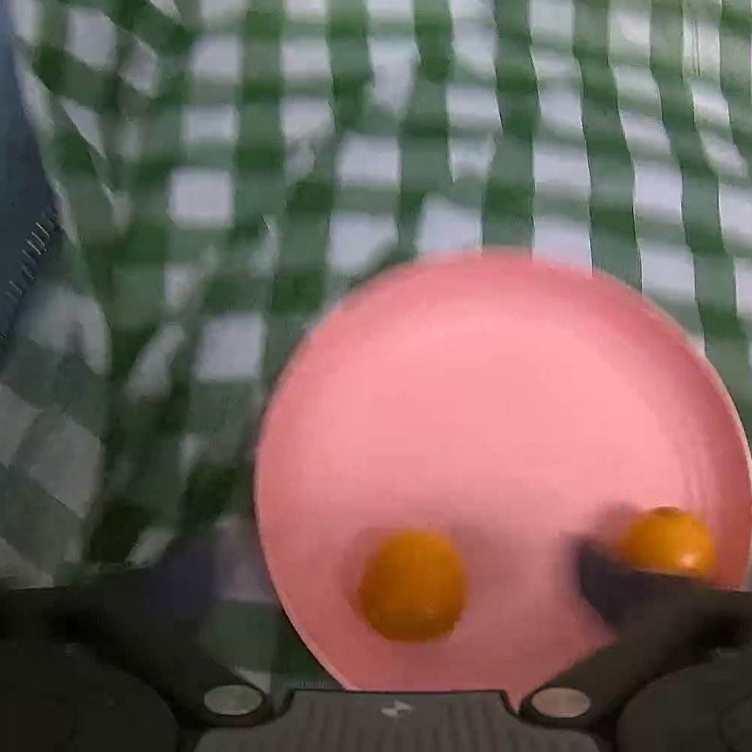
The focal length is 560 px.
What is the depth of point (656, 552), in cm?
18.3
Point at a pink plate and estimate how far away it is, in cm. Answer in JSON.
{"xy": [508, 403], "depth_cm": 23.0}
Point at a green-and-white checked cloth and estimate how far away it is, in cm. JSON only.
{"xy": [274, 101], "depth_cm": 30.2}
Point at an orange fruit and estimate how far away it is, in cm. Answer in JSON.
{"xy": [412, 593], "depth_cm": 18.2}
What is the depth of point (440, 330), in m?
0.238
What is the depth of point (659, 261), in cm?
27.5
